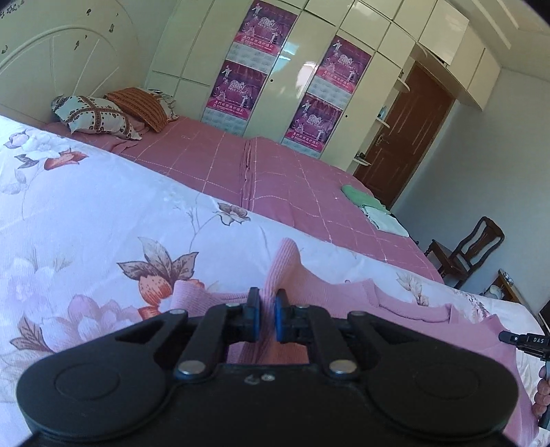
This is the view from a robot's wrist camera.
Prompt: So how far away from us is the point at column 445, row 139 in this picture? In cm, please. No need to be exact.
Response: Depth: 262 cm.

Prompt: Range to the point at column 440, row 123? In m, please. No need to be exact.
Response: The point at column 440, row 123 sits about 2.58 m away.

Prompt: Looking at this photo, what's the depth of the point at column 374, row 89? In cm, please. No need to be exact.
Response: Close to 195 cm.

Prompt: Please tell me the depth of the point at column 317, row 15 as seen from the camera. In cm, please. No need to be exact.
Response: About 152 cm from the camera.

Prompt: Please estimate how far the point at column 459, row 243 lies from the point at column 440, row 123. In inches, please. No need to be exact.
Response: Around 64 in.

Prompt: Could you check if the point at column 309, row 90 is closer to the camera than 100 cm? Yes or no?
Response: no

